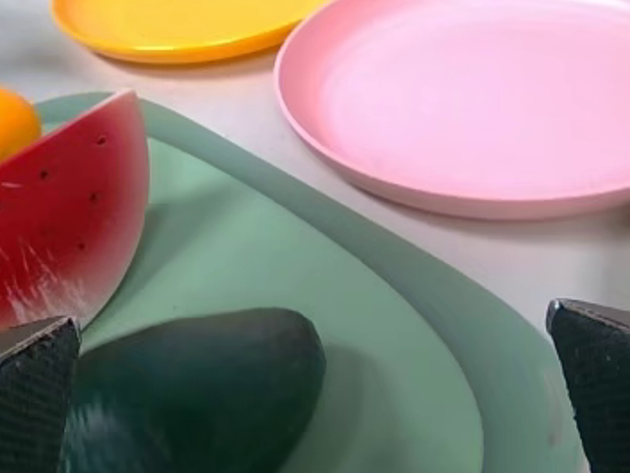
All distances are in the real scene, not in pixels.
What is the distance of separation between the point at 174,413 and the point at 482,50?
238 millimetres

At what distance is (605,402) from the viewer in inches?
3.53

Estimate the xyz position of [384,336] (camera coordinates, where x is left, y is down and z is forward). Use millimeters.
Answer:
(-21, 31, 217)

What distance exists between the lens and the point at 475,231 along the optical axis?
0.824 feet

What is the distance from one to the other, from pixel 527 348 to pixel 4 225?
0.157m

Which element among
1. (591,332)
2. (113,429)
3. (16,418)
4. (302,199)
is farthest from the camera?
(302,199)

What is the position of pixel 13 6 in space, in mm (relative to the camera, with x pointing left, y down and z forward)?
(201, -154, 463)

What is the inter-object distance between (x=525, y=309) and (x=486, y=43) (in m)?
0.161

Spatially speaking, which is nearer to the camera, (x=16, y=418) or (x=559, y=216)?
(x=16, y=418)

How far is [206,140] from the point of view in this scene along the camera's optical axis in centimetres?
31.3

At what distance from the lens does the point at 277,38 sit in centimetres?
36.5

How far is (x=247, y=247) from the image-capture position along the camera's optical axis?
25.7cm

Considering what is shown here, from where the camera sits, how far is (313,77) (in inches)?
12.93

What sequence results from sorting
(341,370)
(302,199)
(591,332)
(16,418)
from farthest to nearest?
(302,199)
(341,370)
(591,332)
(16,418)

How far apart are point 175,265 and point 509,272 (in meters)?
0.115

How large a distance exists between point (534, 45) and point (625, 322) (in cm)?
26.5

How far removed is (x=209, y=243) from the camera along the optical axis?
0.261 metres

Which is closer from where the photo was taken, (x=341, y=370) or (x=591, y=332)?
(x=591, y=332)

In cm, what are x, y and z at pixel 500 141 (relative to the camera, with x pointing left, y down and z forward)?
(-7.1, -3.6, 28.3)

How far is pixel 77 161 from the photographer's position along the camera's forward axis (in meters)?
0.216

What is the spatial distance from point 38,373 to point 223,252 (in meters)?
0.175

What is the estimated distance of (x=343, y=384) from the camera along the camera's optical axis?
20.5cm
